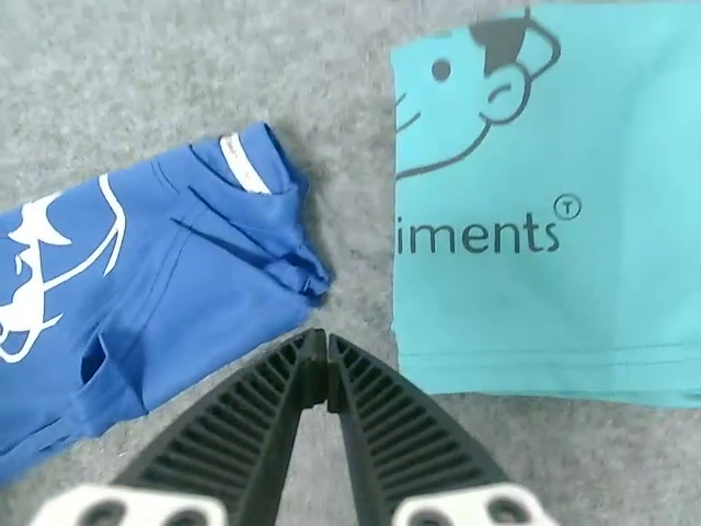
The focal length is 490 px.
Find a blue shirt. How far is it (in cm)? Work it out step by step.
Location: (163, 295)
Edges: (79, 184), (180, 390)
Span in pixels = sqrt((180 - 79)^2 + (390 - 184)^2) = 229 px
Real span: about 13.0 cm
Depth = focal length * real span / span in pixels = 490 * 13.0 / 229 = 27.8 cm
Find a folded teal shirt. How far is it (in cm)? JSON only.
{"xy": [548, 220], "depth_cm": 21.8}
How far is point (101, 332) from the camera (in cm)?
26.1
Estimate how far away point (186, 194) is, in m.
0.273
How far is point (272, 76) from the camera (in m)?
0.300
